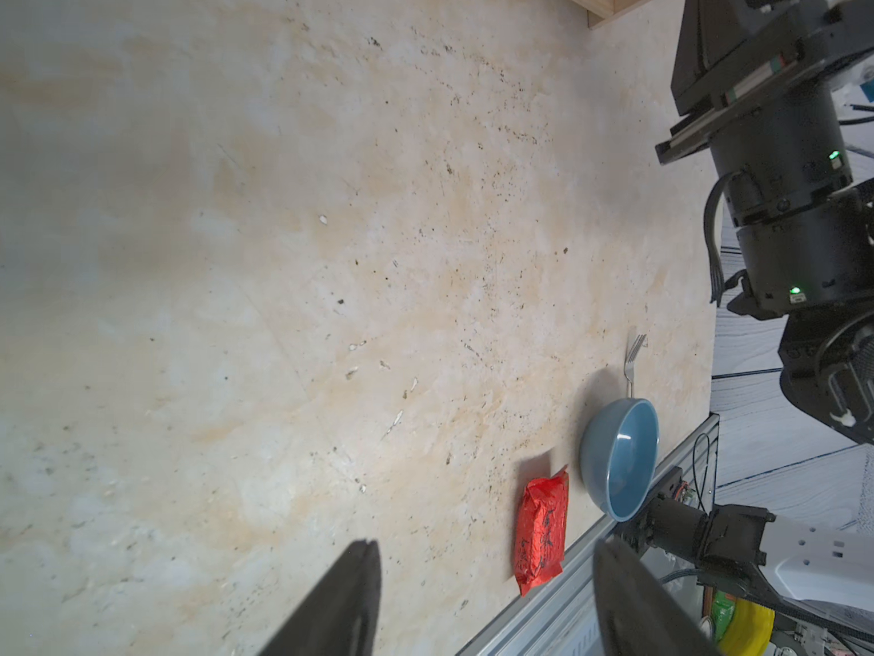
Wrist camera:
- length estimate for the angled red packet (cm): 9
